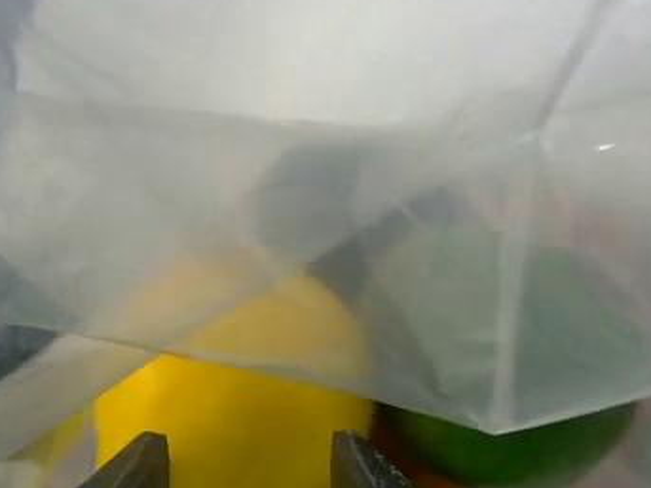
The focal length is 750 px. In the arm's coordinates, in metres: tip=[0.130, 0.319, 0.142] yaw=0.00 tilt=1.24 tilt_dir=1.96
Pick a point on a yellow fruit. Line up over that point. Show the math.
Yellow fruit: at (228, 405)
Where the gripper would land: (303, 448)
Offset right in the image ≈ -0.010 m
Offset up in the image ≈ 0.009 m
Image right, in the arm's axes = (cos(yaw), sin(yaw)) = (cos(0.00), sin(0.00)) = (1.000, 0.000)
Image up, in the arm's axes = (-sin(yaw), cos(yaw)) = (0.000, 1.000)
Move = offset right × image right + offset up × image up = -0.010 × (1.000, 0.000) + 0.009 × (0.000, 1.000) = (-0.010, 0.009) m
Goal = tip + move = (0.130, 0.319) + (-0.010, 0.009) = (0.120, 0.328) m
Distance to move = √((-0.010)² + 0.009²) = 0.013 m
Lined up before moving (within 0.02 m)? 0.013 < 0.02, so yes
